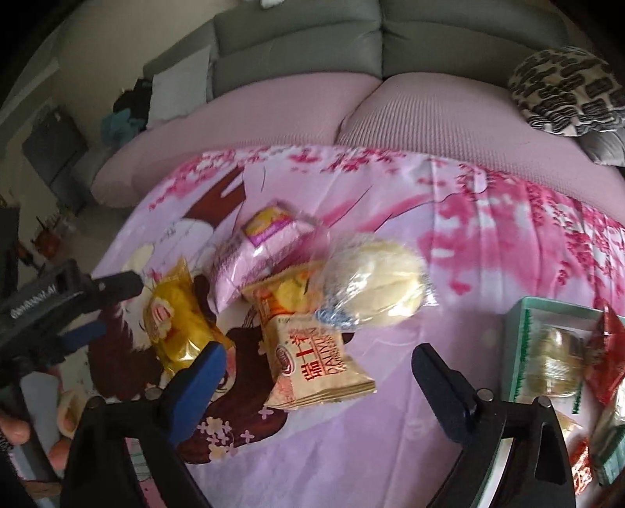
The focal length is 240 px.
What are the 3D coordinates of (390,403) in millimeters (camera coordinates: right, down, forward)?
(46, 81, 132)

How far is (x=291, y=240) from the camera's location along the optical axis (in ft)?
0.578

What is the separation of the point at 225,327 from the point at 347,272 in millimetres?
116

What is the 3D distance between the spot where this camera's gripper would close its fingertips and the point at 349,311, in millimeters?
24

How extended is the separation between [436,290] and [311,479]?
159 millimetres

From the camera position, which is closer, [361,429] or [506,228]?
[361,429]

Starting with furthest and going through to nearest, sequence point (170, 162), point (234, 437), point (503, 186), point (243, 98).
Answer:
point (243, 98) → point (170, 162) → point (503, 186) → point (234, 437)

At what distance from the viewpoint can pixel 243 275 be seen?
0.174 m

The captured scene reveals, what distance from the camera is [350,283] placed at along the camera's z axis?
0.129m

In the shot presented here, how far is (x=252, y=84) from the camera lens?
2.268 feet

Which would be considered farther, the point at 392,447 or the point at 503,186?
the point at 503,186

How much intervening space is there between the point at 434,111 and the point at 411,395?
42.2 centimetres

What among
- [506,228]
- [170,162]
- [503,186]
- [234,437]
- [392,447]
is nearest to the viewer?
[392,447]

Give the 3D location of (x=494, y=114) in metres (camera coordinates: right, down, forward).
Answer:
(0.318, -0.288, 0.267)

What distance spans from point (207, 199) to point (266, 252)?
0.550ft

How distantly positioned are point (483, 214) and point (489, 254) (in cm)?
4.9

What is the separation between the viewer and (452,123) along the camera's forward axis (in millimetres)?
278

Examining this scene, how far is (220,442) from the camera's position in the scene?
0.136m

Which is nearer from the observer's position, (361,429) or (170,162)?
(361,429)

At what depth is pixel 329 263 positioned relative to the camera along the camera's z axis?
0.457 ft

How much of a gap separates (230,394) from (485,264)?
22.5 centimetres

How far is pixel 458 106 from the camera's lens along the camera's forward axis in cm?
29.9

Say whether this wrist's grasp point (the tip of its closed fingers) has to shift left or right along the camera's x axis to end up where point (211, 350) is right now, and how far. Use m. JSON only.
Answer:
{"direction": "left", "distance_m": 0.048}

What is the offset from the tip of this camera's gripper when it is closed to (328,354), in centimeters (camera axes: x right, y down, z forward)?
(0.5, 0.6, -0.3)

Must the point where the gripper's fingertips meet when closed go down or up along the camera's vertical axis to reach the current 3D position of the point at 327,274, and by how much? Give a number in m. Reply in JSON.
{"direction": "up", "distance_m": 0.037}

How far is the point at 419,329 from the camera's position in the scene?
0.152 meters

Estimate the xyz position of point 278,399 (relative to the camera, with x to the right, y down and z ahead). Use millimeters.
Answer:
(-23, 73, 126)
